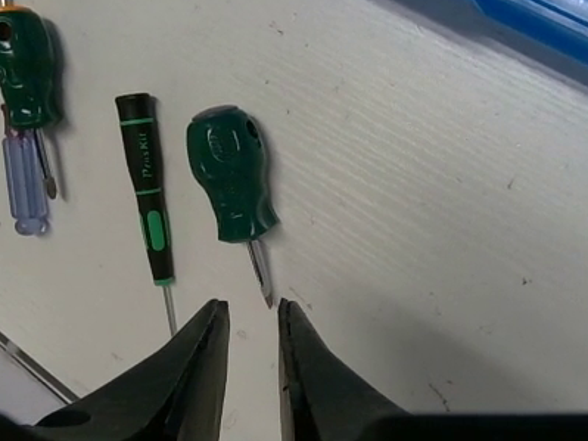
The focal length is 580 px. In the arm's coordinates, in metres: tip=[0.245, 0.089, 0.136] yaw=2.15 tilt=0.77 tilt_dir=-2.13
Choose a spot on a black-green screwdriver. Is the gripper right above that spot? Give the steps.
Black-green screwdriver: pixel (137, 108)
Going straight down, the gripper lands at: (368, 236)
Error right in the image ≈ -0.113 m
Error up in the image ≈ 0.056 m
Image right, in the arm's axes = (cos(yaw), sin(yaw)) = (cos(2.15), sin(2.15)) = (-0.547, 0.837)
Image up, in the arm's axes = (-sin(yaw), cos(yaw)) = (-0.837, -0.547)
Move = error right × image right + error up × image up = -0.113 × (-0.547, 0.837) + 0.056 × (-0.837, -0.547) = (0.015, -0.125) m
Target = tip + move = (0.245, 0.089) + (0.015, -0.125) = (0.260, -0.036) m
Distance to move = √(0.015² + (-0.125)²) = 0.126 m
Lined up (within 0.02 m)? 0.126 ≥ 0.02, so no
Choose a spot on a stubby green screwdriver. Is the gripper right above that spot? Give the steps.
Stubby green screwdriver: pixel (226, 151)
Going straight down, the gripper lands at: (368, 236)
Error right in the image ≈ -0.057 m
Error up in the image ≈ 0.037 m
Image right, in the arm's axes = (cos(yaw), sin(yaw)) = (cos(2.15), sin(2.15)) = (-0.547, 0.837)
Image up, in the arm's axes = (-sin(yaw), cos(yaw)) = (-0.837, -0.547)
Move = error right × image right + error up × image up = -0.057 × (-0.547, 0.837) + 0.037 × (-0.837, -0.547) = (0.000, -0.068) m
Target = tip + move = (0.245, 0.089) + (0.000, -0.068) = (0.245, 0.021) m
Distance to move = √(0.000² + (-0.068)²) = 0.068 m
Lined up (within 0.02 m)? 0.068 ≥ 0.02, so no
